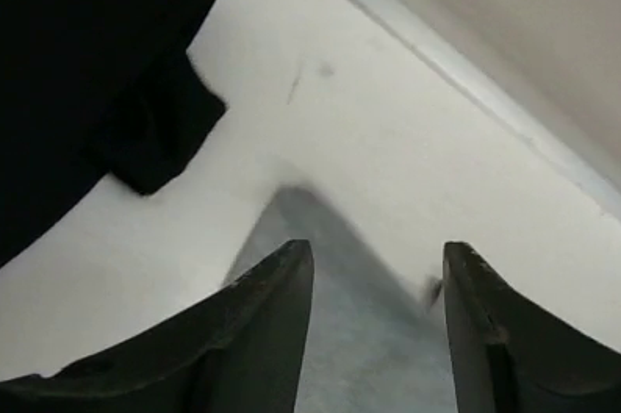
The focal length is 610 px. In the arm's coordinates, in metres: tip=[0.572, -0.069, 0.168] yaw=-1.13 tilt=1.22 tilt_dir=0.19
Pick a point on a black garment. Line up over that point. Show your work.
Black garment: at (14, 39)
Going straight down, the gripper lands at: (202, 299)
Gap right in the image ~ -0.083 m
Gap up in the image ~ 0.084 m
Image right, in the arm's axes = (cos(yaw), sin(yaw)) = (cos(-1.13), sin(-1.13)) = (0.427, -0.904)
Image up, in the arm's axes = (-sin(yaw), cos(yaw)) = (0.904, 0.427)
Move = gap right * image right + gap up * image up = -0.083 * (0.427, -0.904) + 0.084 * (0.904, 0.427) = (0.040, 0.111) m
New position = tip + move = (0.572, -0.069) + (0.040, 0.111) = (0.612, 0.042) m
Distance to move = sqrt(0.040**2 + 0.111**2) = 0.118 m
Lined up already (within 0.02 m)? 0.118 >= 0.02, so no
